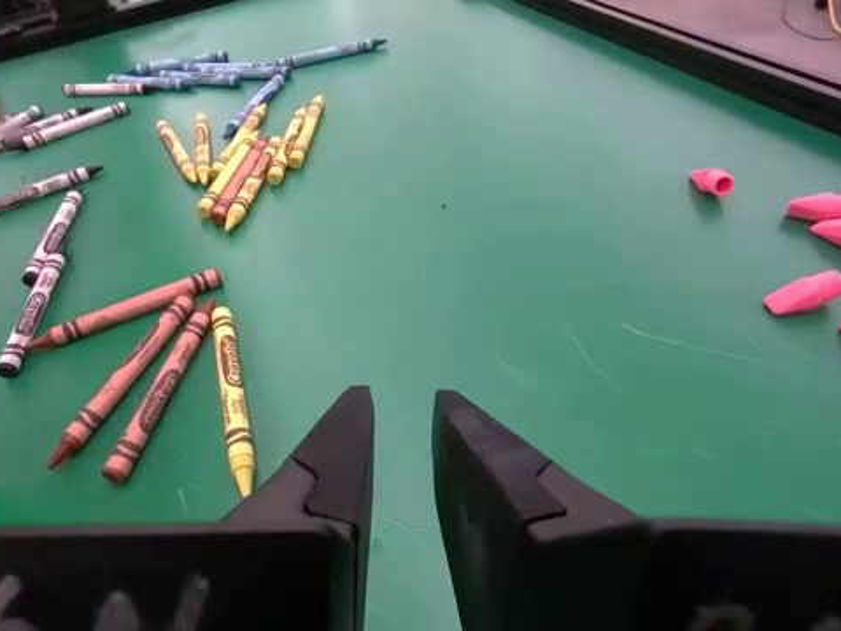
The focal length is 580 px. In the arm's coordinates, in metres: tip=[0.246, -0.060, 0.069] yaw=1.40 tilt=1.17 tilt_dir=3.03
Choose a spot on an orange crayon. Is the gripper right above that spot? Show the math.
Orange crayon: at (141, 428)
Spot straight below the gripper: (429, 600)
Gap right in the image ~ -0.102 m
Gap up in the image ~ 0.064 m
Image right, in the arm's axes = (cos(yaw), sin(yaw)) = (cos(1.40), sin(1.40)) = (0.170, 0.985)
Image up, in the arm's axes = (-sin(yaw), cos(yaw)) = (-0.985, 0.170)
Move = gap right * image right + gap up * image up = -0.102 * (0.170, 0.985) + 0.064 * (-0.985, 0.170) = (-0.080, -0.090) m
Target = tip + move = (0.246, -0.060) + (-0.080, -0.090) = (0.166, -0.150) m
Distance to move = sqrt((-0.080)**2 + (-0.090)**2) = 0.120 m
Lined up (within 0.02 m)? 0.120 >= 0.02, so no
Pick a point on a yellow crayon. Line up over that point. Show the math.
Yellow crayon: at (230, 377)
Spot straight below the gripper: (429, 600)
Gap right in the image ~ -0.072 m
Gap up in the image ~ 0.087 m
Image right, in the arm's axes = (cos(yaw), sin(yaw)) = (cos(1.40), sin(1.40)) = (0.170, 0.985)
Image up, in the arm's axes = (-sin(yaw), cos(yaw)) = (-0.985, 0.170)
Move = gap right * image right + gap up * image up = -0.072 * (0.170, 0.985) + 0.087 * (-0.985, 0.170) = (-0.098, -0.056) m
Target = tip + move = (0.246, -0.060) + (-0.098, -0.056) = (0.148, -0.116) m
Distance to move = sqrt((-0.098)**2 + (-0.056)**2) = 0.113 m
Lined up to begin with (within 0.02 m)? 0.113 >= 0.02, so no
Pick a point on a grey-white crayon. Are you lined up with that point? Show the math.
Grey-white crayon: at (70, 177)
Spot straight below the gripper: (429, 600)
Gap right in the image ~ -0.207 m
Gap up in the image ~ 0.269 m
Image right, in the arm's axes = (cos(yaw), sin(yaw)) = (cos(1.40), sin(1.40)) = (0.170, 0.985)
Image up, in the arm's axes = (-sin(yaw), cos(yaw)) = (-0.985, 0.170)
Move = gap right * image right + gap up * image up = -0.207 * (0.170, 0.985) + 0.269 * (-0.985, 0.170) = (-0.300, -0.158) m
Target = tip + move = (0.246, -0.060) + (-0.300, -0.158) = (-0.054, -0.218) m
Distance to move = sqrt((-0.300)**2 + (-0.158)**2) = 0.339 m
Lined up (within 0.02 m)? 0.339 >= 0.02, so no
